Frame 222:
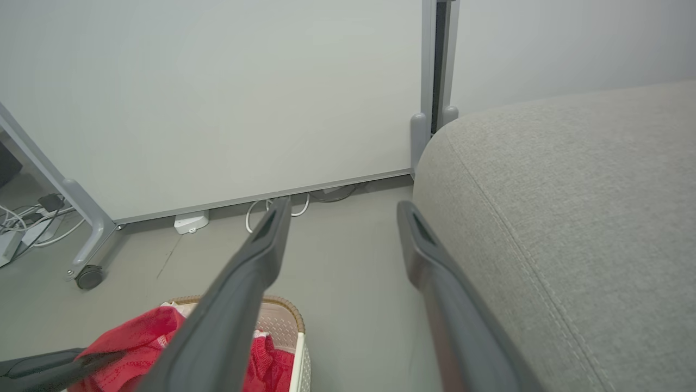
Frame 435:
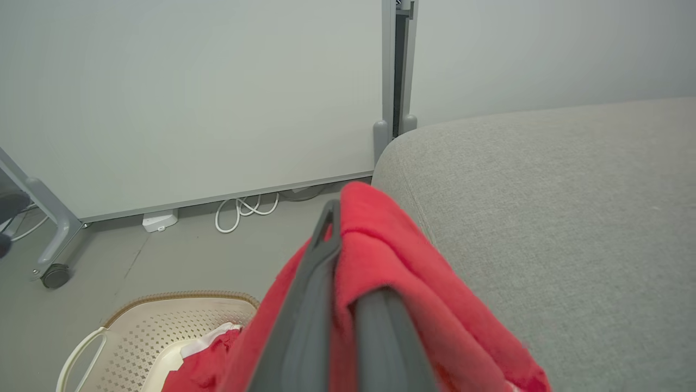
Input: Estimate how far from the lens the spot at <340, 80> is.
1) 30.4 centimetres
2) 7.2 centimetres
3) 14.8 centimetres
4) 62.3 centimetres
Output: 4
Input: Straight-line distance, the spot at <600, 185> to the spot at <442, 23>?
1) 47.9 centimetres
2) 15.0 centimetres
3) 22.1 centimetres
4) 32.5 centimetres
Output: 1
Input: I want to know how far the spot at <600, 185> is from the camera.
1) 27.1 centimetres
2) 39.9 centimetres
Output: 1
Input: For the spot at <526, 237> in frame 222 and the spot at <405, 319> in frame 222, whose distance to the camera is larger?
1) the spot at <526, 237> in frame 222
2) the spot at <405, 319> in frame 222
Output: 2
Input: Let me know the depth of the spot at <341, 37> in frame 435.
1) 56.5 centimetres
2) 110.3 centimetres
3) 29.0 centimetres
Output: 1
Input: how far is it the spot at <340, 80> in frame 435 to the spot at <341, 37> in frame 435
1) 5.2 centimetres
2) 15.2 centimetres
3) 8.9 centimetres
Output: 3
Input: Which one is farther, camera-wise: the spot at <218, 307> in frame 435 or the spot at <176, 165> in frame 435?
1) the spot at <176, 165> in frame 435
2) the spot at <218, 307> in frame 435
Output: 1
